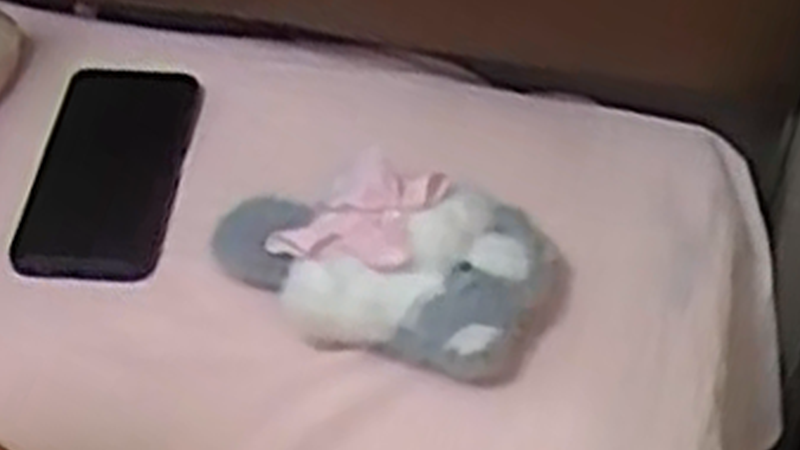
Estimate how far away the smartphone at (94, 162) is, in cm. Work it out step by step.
Edges: (135, 69), (76, 281)
Actual size across the view ≈ 12.7 cm
Size in the image = √((135 − 76)² + (281 − 69)²) = 220 px
Focal length ≈ 1370 px
Depth = focal length × actual size ÷ size in the image = 1370 × 12.7 ÷ 220 = 79.1 cm
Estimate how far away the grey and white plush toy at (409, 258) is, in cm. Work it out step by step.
Edges: (220, 217), (555, 305)
Actual size across the view ≈ 17.9 cm
Size in the image = √((555 − 220)² + (305 − 217)²) = 346 px
Depth = focal length × actual size ÷ size in the image = 1370 × 17.9 ÷ 346 = 70.9 cm
